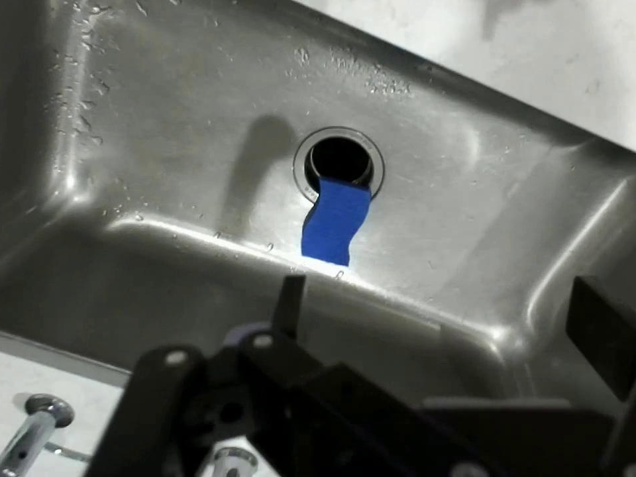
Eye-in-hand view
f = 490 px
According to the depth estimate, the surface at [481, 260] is 68 cm from the camera.
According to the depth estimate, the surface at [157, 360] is 11 cm from the camera.
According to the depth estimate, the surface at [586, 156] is 57 cm from the camera.
